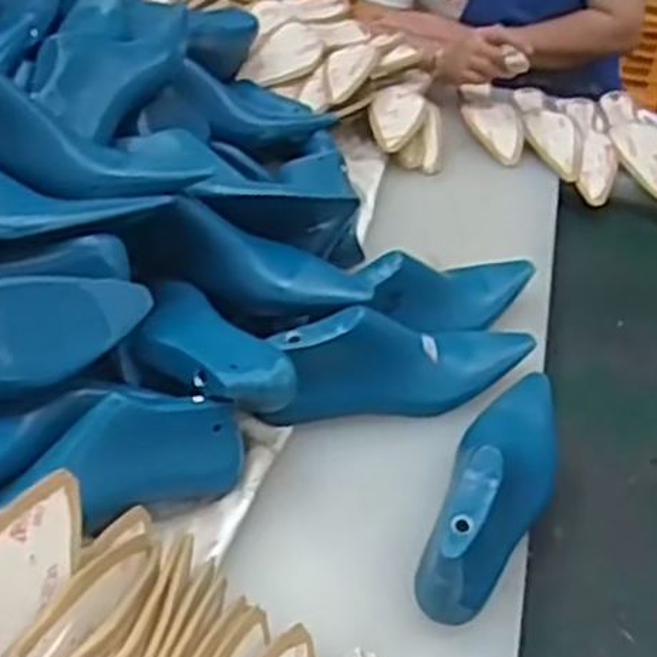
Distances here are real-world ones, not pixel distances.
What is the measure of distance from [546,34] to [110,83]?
0.967 metres

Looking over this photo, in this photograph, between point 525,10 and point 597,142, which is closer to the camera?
point 597,142

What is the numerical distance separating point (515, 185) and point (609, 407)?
1.418 ft

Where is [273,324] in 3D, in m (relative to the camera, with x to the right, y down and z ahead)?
(-0.051, -0.003, 0.906)

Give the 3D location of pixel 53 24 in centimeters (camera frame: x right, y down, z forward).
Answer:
(-30.3, -33.5, 108.9)

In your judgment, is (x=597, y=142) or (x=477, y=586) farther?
(x=597, y=142)

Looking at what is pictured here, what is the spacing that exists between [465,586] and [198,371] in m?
0.271

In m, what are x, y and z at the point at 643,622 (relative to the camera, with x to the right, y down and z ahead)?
(0.264, 0.246, 0.777)

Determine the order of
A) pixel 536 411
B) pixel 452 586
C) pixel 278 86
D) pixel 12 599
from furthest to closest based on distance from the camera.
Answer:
pixel 278 86
pixel 536 411
pixel 452 586
pixel 12 599

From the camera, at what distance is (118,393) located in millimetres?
742

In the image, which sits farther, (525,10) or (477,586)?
(525,10)

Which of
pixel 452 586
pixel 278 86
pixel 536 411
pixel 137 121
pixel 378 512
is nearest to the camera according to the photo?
pixel 452 586

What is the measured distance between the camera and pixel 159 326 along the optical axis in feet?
2.701

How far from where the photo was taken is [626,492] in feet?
2.904

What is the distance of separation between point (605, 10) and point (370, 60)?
511mm

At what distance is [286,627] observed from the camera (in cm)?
67.7

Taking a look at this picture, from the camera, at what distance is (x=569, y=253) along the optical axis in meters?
1.220

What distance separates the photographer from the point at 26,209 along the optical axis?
80.3 centimetres

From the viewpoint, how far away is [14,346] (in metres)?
0.720

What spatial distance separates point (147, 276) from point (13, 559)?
356mm

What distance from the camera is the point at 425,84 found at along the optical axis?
1.459m

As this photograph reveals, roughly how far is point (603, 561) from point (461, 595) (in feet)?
0.686

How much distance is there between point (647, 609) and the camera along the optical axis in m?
0.789
